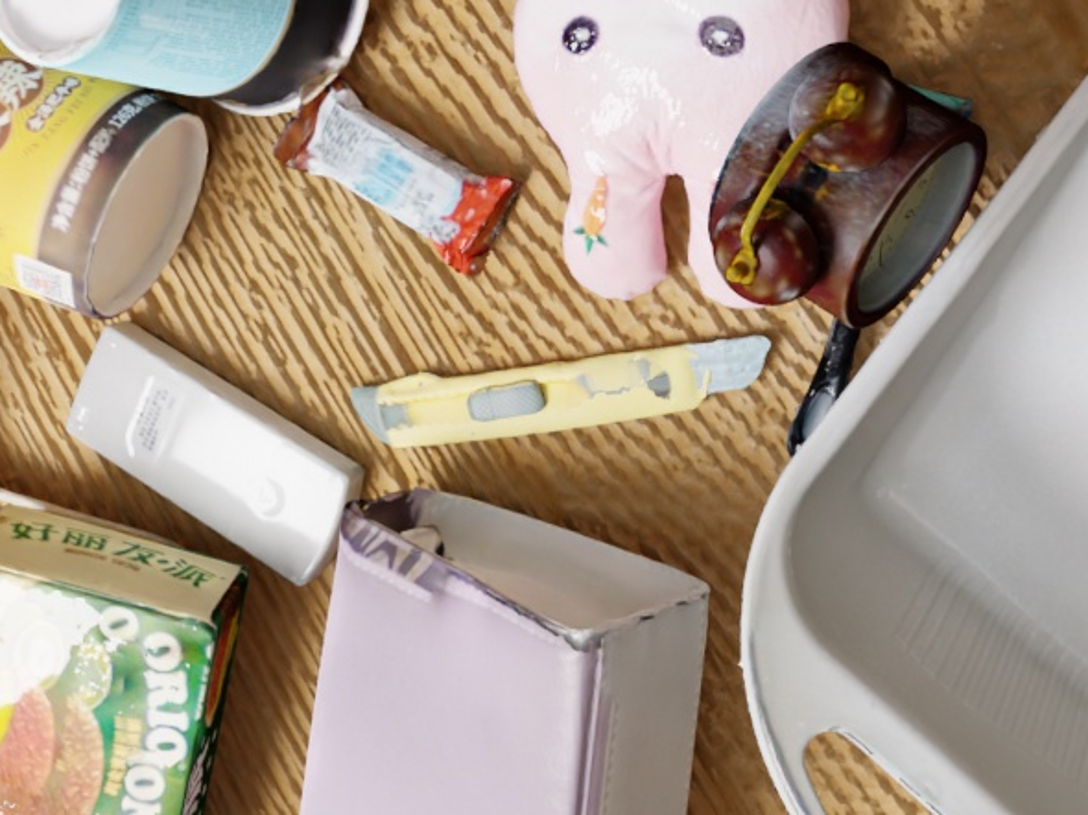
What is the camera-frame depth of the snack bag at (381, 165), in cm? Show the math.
Edge pixels: (295, 114), (496, 232)
Real span across the line of sight ≈ 9.2 cm
Span in the image = √((496 - 295)² + (232 - 114)²) = 233 px
Focal length ≈ 1690 px
Depth = focal length × real span / span in the image = 1690 × 9.2 / 233 = 66.7 cm
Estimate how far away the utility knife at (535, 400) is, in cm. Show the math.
Edge pixels: (361, 418), (763, 371)
Real span across the line of sight ≈ 15.7 cm
Span in the image = √((763 - 361)² + (418 - 371)²) = 405 px
Depth = focal length × real span / span in the image = 1690 × 15.7 / 405 = 65.5 cm
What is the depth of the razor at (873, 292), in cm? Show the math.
Edge pixels: (923, 87), (792, 456)
Real span across the line of sight ≈ 13.8 cm
Span in the image = √((923 - 792)² + (456 - 87)²) = 392 px
Depth = focal length × real span / span in the image = 1690 × 13.8 / 392 = 59.5 cm
